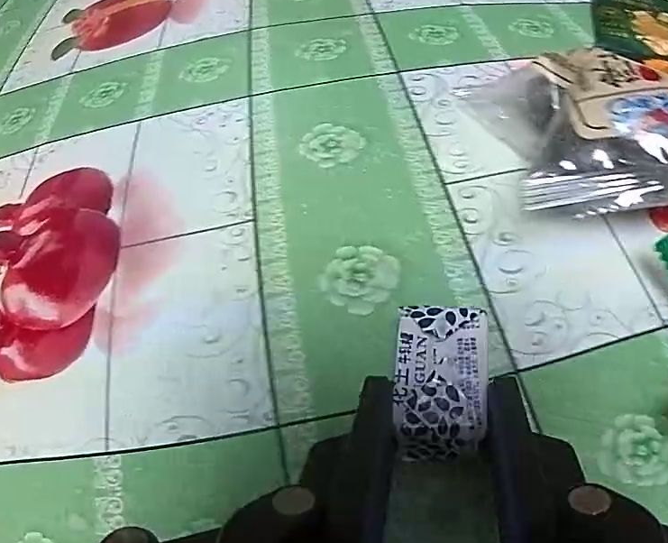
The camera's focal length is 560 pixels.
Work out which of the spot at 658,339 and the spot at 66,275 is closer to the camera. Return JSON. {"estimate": "spot at 658,339"}
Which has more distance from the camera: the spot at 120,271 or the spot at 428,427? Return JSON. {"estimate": "spot at 120,271"}
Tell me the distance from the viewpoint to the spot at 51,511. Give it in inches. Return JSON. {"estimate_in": 4.8}
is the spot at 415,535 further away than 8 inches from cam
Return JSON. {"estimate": false}
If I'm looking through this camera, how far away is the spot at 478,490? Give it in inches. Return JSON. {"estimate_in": 4.6}
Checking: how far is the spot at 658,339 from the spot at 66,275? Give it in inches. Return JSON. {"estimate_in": 7.2}
